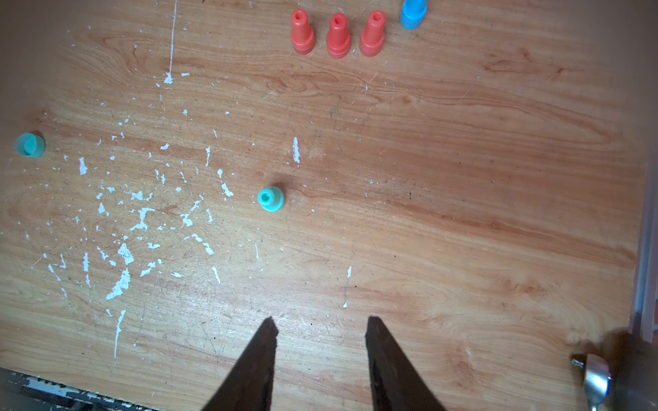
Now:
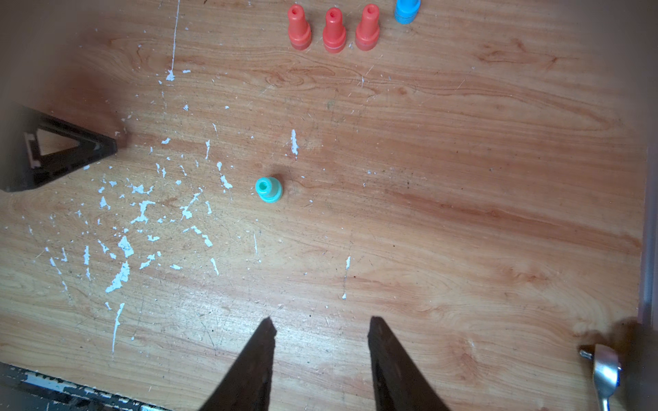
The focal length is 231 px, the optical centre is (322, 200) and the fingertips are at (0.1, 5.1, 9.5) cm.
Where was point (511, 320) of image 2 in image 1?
[508, 329]
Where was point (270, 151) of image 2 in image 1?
[271, 159]
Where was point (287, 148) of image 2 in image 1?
[288, 156]
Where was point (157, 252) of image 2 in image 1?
[158, 260]
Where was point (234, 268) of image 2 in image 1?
[235, 276]
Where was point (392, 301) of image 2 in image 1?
[392, 310]
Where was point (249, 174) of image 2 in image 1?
[250, 182]
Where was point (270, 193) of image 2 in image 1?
[272, 204]
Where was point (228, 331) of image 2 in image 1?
[229, 338]
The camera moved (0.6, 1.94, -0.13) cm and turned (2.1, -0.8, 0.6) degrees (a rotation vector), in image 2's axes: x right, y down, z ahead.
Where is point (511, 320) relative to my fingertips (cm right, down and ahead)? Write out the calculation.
In image 1: (508, 329)
Lens distortion: small
With the camera's turn undone = (508, 329) rotated by (-2.1, 0.8, -0.6) degrees = (519, 340)
Parallax in y = 340 - 320 = 20 px
Pixels from centre = 340 - 200 = 140 px
Depth = (focal length · move down - pixels from centre · move ahead) / parallax = (231 · 1.94 - 140 · (-0.13)) / 20 = (448.14 - (-18.2)) / 20 = 466.34 / 20 = 23.3 cm
Right of the camera ≈ 19.2 cm
Down from the camera ≈ 11.3 cm
Offset = (right, down, depth) - fingertips = (19.2, 11.3, 23.3) - (0.1, 5.1, 9.5) = (19.1, 6.2, 13.8) cm
Between the fingers? no
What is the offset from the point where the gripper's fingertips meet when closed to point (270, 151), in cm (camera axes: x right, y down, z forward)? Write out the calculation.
In image 1: (271, 159)
Lens distortion: small
With the camera's turn undone = (271, 159) rotated by (-2.1, 0.8, -0.6) degrees = (274, 168)
Parallax in y = 168 - 151 = 17 px
Pixels from centre = 168 - 200 = -32 px
Depth = (focal length · move down - pixels from centre · move ahead) / parallax = (231 · 1.94 - (-32) · (-0.13)) / 17 = (448.14 - 4.16) / 17 = 443.98 / 17 = 26.1 cm
Right of the camera ≈ -5.9 cm
Down from the camera ≈ -5.1 cm
Offset = (right, down, depth) - fingertips = (-5.9, -5.1, 26.1) - (0.1, 5.1, 9.5) = (-6.0, -10.2, 16.6) cm
Between the fingers? no
